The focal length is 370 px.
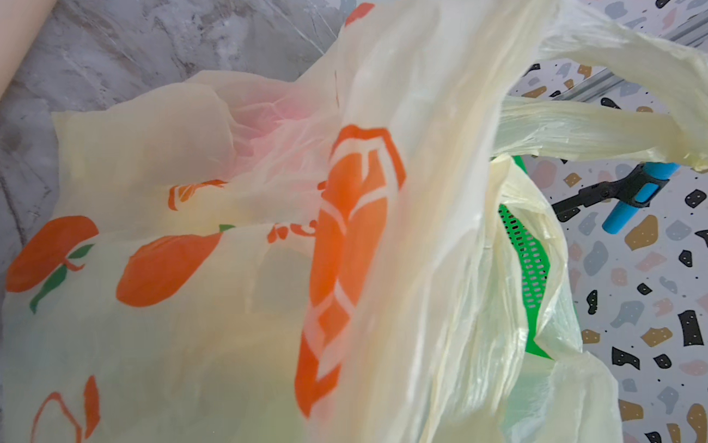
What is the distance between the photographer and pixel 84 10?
0.859 feet

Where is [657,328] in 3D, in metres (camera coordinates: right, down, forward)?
(0.523, 0.174, 0.646)

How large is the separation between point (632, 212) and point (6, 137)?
0.664 metres

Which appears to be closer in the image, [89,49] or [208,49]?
[89,49]

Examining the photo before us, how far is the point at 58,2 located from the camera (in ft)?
0.825

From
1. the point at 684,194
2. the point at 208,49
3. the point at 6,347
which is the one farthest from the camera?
the point at 684,194

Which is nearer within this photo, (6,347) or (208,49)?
(6,347)

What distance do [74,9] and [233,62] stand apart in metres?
0.121

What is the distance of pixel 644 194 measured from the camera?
0.497m

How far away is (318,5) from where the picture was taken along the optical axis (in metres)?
0.476

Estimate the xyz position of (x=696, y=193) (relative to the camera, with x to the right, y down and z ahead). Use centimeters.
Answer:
(57.4, -4.2, 64.0)

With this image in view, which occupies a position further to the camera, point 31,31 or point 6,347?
point 31,31

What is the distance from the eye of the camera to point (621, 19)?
2.066 ft

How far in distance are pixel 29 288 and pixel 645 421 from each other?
855mm

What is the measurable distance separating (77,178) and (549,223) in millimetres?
288

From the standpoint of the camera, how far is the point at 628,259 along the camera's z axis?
2.261ft

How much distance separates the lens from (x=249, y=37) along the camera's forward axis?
1.214 feet

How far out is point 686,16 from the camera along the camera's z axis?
643 millimetres

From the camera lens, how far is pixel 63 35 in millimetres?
247

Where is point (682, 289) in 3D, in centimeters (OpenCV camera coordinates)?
(54.9, 10.7, 63.2)

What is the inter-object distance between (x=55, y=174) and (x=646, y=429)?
2.866 feet

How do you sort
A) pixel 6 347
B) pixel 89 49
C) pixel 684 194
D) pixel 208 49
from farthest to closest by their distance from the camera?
pixel 684 194, pixel 208 49, pixel 89 49, pixel 6 347

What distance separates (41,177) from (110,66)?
95 millimetres
